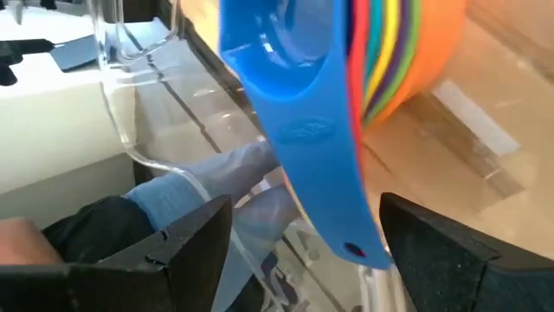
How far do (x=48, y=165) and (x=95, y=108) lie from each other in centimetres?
76.8

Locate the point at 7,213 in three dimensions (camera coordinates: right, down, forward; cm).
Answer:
(-275.6, 56.8, 278.5)

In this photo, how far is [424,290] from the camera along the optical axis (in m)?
0.079

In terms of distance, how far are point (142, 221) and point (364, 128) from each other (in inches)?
27.20

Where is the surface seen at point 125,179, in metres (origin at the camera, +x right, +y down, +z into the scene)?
(-2.115, 0.309, 3.746)

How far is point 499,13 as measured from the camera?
0.109m

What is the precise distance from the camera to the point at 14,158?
8.346 feet

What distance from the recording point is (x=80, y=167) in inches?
123.36

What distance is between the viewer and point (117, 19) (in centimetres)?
26.6

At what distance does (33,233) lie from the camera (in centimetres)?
62.2

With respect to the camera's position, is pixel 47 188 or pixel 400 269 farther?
pixel 47 188

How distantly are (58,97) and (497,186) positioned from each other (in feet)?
10.417

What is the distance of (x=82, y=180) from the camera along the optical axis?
3.260 m

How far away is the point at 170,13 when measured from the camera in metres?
0.280

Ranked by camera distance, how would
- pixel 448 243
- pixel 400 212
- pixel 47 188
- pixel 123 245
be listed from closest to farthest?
pixel 448 243 < pixel 400 212 < pixel 123 245 < pixel 47 188

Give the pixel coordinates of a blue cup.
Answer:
(294,79)

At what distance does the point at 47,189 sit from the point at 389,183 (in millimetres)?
3892

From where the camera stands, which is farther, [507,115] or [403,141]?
[403,141]
